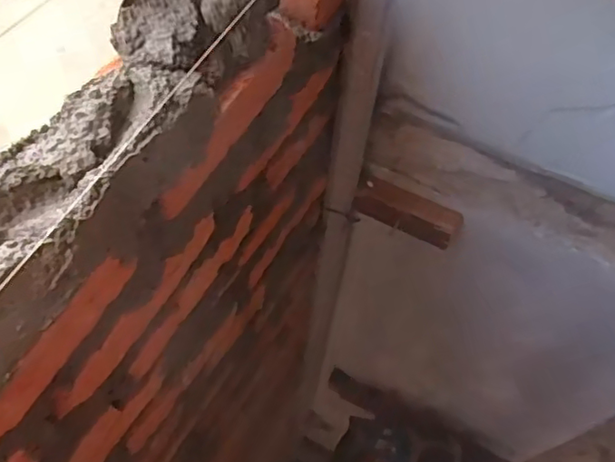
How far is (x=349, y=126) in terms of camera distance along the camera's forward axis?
705 mm

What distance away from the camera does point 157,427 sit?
663mm

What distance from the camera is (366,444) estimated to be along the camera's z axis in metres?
1.383

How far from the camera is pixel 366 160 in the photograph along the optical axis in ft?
2.701

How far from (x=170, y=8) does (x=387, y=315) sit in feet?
2.901

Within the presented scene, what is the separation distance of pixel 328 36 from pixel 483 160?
0.271 metres

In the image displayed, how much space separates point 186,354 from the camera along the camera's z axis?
636 mm

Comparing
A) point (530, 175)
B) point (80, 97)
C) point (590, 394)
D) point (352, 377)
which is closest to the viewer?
point (80, 97)

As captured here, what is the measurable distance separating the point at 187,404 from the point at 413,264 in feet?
1.445

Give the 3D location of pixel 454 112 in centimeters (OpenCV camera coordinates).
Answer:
(16.4, -13.3, 67.9)

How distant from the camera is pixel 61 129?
14.99 inches

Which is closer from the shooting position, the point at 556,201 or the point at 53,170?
the point at 53,170

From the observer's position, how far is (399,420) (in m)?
1.570

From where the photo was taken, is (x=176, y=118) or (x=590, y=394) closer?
(x=176, y=118)

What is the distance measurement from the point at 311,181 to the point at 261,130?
0.268 meters

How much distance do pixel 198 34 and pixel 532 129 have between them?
0.397m

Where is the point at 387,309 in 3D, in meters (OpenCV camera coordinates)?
(0.157, 0.155, 1.173)

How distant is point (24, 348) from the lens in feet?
1.064

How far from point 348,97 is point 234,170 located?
0.698ft

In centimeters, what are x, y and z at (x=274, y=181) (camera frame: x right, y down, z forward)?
(-3.5, -5.2, 62.3)

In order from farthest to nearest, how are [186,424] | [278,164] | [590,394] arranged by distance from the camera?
[590,394] > [186,424] > [278,164]

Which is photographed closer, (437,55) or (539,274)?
(437,55)

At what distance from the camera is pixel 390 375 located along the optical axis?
1.434m
